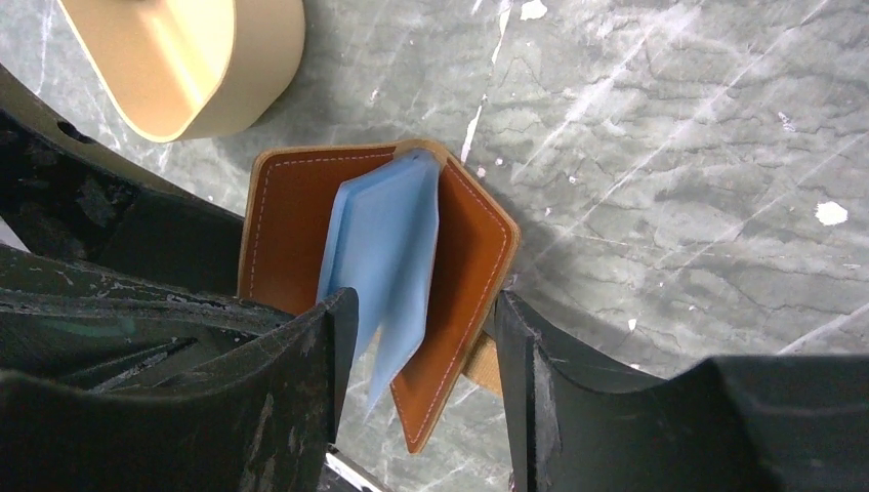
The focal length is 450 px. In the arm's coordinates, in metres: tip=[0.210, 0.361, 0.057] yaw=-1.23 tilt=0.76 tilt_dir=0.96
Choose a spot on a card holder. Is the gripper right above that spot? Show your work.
Card holder: pixel (299, 174)
Going straight down, the gripper lands at: (451, 282)
Offset right in the image: about -0.039 m
Offset up in the image: about 0.042 m
Image right, in the arm's axes = (cos(yaw), sin(yaw)) = (cos(-1.23), sin(-1.23)) = (0.334, -0.942)
Image up, in the arm's axes = (-sin(yaw), cos(yaw)) = (0.942, 0.334)
Move = offset right * image right + offset up * image up = -0.039 * (0.334, -0.942) + 0.042 * (0.942, 0.334) = (0.027, 0.051) m
New position = tip + move = (0.210, 0.361) + (0.027, 0.051) = (0.237, 0.412) m
Length of the move = sqrt(0.027^2 + 0.051^2) = 0.058 m
Lined up (within 0.02 m)? 0.058 >= 0.02, so no
